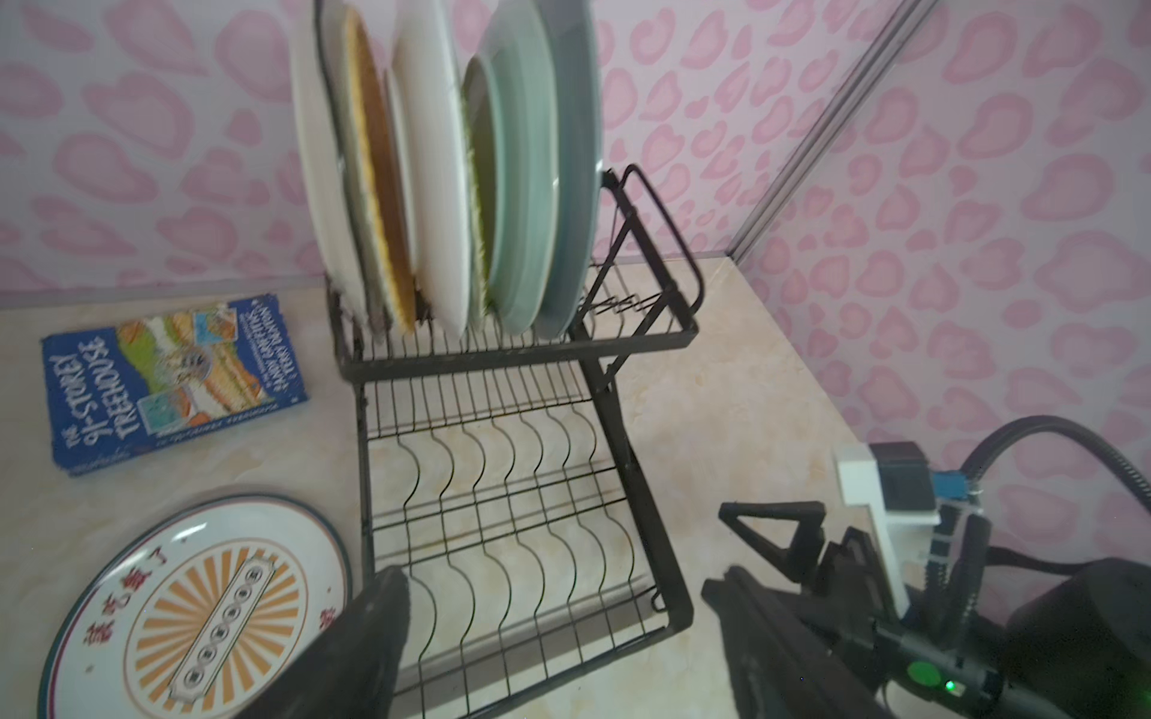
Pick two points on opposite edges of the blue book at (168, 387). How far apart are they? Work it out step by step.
True size ~ 13.6 cm
Edge pixels: (148, 317), (184, 440)
Size in the image = sqrt((184 - 148)**2 + (440 - 317)**2) = 128 px
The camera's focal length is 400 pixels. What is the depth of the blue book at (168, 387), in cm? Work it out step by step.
Depth = focal length * true size / size in the image = 400 * 13.6 / 128 = 42.5 cm
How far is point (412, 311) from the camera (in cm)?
24.0
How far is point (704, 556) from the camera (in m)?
0.486
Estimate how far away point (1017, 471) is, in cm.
54.6
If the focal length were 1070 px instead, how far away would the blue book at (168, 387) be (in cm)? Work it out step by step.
Depth = focal length * true size / size in the image = 1070 * 13.6 / 128 = 113.7 cm
